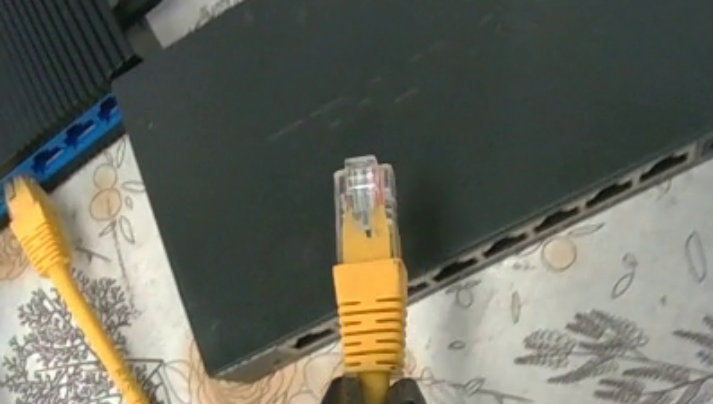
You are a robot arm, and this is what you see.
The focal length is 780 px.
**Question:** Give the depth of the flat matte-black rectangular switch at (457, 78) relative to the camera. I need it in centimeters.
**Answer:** I'd estimate 20.7cm.

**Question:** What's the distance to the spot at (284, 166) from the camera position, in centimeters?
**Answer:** About 21.7cm from the camera.

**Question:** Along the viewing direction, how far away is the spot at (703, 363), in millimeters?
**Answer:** 189mm or so.

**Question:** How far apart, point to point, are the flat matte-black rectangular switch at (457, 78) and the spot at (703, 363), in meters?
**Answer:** Close to 0.096m.

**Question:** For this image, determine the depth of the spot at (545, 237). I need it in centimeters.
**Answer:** About 21.1cm from the camera.

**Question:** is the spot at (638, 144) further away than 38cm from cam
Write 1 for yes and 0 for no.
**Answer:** 0

